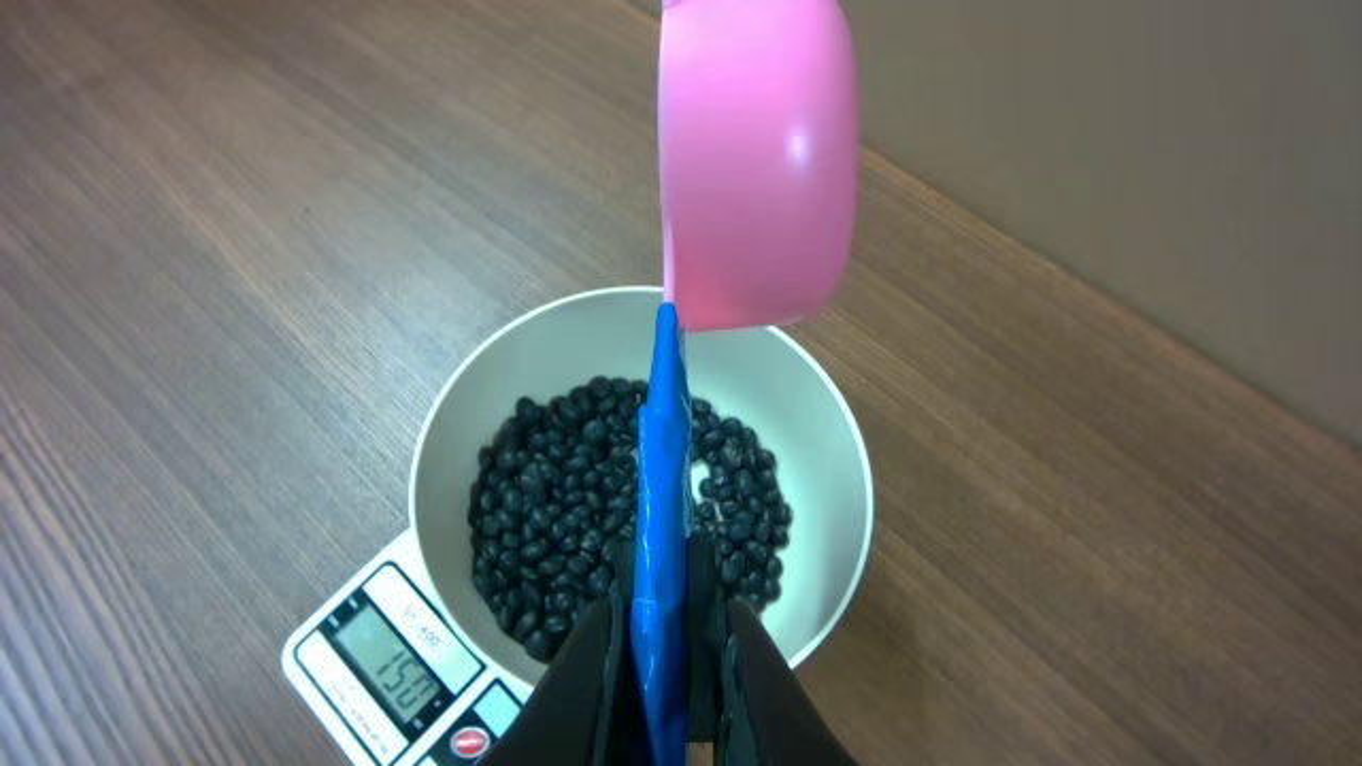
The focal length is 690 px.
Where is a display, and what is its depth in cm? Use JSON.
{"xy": [405, 684], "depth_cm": 29.0}
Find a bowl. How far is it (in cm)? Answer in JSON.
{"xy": [579, 339], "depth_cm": 30.5}
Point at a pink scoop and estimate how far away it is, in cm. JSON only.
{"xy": [758, 62], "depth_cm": 10.5}
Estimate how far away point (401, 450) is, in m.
0.361
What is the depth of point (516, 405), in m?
0.304
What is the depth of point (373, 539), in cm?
33.6
